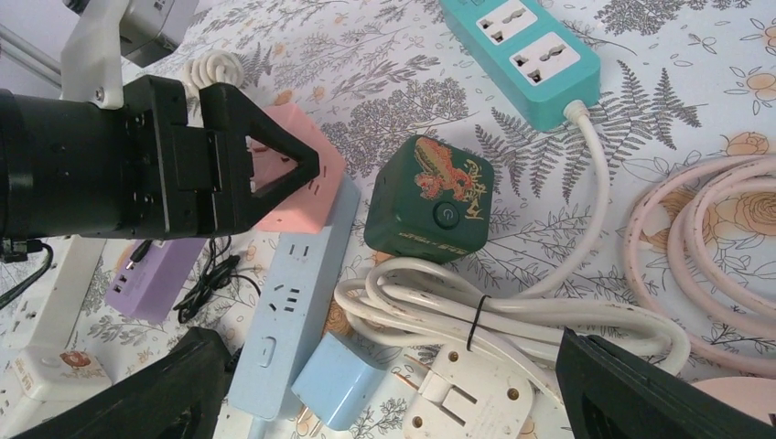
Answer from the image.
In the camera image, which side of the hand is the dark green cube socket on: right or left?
right

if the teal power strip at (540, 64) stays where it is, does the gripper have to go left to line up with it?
No

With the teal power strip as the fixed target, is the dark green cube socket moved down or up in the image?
up

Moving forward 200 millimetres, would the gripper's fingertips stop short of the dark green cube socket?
No

